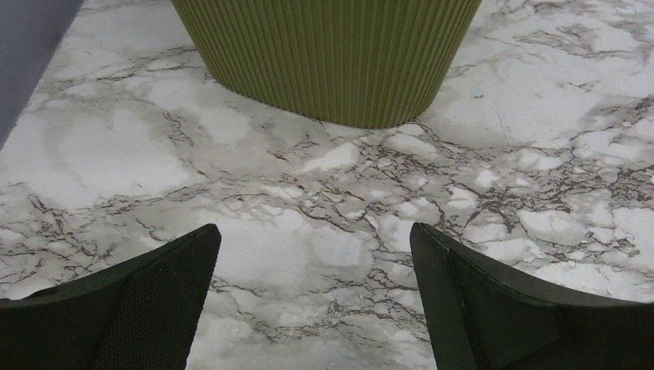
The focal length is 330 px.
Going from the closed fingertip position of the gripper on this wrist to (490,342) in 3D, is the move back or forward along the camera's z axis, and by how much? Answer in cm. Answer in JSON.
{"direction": "back", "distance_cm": 7.0}

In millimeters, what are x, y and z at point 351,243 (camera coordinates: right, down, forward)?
(13, 34, 206)

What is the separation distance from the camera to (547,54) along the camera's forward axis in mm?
276

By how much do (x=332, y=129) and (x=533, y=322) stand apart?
0.199 metres

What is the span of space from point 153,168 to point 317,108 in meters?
0.122

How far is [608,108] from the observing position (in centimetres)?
24.9

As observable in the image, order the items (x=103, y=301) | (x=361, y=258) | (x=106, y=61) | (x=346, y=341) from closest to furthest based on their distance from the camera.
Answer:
(x=103, y=301) < (x=346, y=341) < (x=361, y=258) < (x=106, y=61)

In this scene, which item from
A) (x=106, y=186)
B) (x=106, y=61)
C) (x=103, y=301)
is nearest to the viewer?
(x=103, y=301)

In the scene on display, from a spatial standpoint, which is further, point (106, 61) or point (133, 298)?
point (106, 61)

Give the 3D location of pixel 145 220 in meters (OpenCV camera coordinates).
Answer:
(-0.120, 0.020, 0.215)

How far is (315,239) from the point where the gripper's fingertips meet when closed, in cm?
6.0

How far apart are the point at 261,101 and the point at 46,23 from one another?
258mm

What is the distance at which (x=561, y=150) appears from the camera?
0.764 ft

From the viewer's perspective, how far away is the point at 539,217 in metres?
0.210

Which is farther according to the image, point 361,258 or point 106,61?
point 106,61

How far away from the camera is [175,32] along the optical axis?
0.977ft

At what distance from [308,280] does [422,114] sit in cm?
14.7

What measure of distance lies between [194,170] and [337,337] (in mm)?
144

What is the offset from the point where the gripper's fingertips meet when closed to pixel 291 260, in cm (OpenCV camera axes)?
(-1.6, 2.4, 5.3)

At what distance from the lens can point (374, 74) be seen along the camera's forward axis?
196 millimetres

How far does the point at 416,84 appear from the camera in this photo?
8.19 inches

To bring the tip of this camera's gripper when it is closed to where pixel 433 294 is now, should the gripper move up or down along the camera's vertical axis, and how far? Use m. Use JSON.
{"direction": "down", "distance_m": 0.020}

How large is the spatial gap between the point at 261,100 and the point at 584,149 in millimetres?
236

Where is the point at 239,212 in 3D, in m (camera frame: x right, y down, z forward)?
(-0.059, 0.015, 0.217)

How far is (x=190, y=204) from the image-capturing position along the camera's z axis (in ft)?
0.722

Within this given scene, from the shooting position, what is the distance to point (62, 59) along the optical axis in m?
0.285
